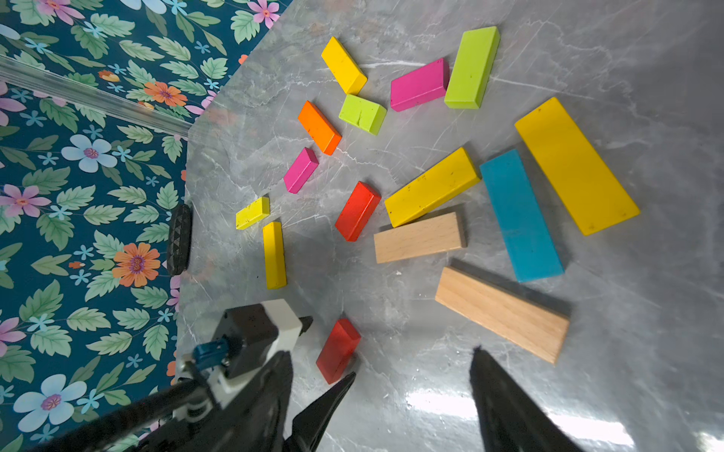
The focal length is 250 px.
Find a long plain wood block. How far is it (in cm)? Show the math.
Location: (516, 319)
Edge pixels: (492, 331), (509, 293)
Size in pixels = √((509 - 492)² + (331 - 293)²) = 42 px
Actual size ≈ 2.9 cm
Depth = focal length × actual size / size in pixels = 250 × 2.9 / 42 = 17.3 cm
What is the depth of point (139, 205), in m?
0.671
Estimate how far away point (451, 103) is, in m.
0.231
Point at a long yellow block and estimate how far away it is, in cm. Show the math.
Location: (599, 204)
Edge pixels: (533, 110), (613, 225)
Size in pixels = √((613 - 533)² + (225 - 110)²) = 140 px
Actual size ≈ 8.9 cm
Depth = focal length × actual size / size in pixels = 250 × 8.9 / 140 = 15.9 cm
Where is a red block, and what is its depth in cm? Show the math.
Location: (343, 339)
Edge pixels: (324, 376), (351, 324)
Size in pixels = √((351 - 324)² + (376 - 324)²) = 59 px
Actual size ≈ 6.4 cm
Depth = focal length × actual size / size in pixels = 250 × 6.4 / 59 = 27.1 cm
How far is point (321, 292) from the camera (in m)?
0.324
